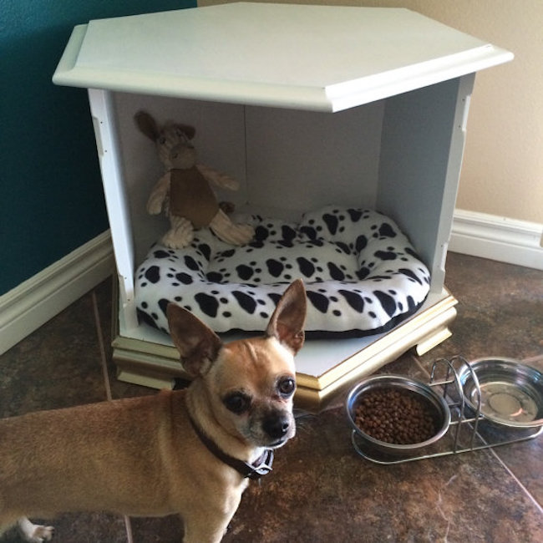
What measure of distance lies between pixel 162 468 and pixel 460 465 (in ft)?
1.91

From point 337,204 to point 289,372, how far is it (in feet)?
3.21

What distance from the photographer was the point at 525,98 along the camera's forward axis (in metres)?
1.54

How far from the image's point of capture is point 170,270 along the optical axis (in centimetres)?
131

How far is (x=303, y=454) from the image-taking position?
114 centimetres

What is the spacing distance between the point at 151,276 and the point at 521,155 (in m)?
1.06

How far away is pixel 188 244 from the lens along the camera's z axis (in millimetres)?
1501

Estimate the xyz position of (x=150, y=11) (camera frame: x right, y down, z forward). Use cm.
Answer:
(-34, -74, 165)

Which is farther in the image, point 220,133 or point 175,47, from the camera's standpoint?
point 220,133

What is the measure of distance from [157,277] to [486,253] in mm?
1020

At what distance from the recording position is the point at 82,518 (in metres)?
1.02

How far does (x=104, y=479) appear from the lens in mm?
836

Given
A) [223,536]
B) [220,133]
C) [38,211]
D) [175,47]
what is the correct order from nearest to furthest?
[223,536] → [175,47] → [38,211] → [220,133]

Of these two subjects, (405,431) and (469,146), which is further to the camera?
(469,146)

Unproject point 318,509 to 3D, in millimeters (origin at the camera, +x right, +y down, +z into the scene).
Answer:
(84, 423, 1032)

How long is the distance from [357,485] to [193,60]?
2.76ft

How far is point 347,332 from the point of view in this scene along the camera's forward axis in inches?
48.2

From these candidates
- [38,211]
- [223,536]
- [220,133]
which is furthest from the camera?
[220,133]

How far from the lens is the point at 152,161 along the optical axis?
154 centimetres

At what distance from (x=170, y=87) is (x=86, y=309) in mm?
788

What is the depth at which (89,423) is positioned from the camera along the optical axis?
85 centimetres

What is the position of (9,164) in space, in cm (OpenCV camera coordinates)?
(-60, -24, 132)

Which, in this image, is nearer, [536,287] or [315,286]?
[315,286]
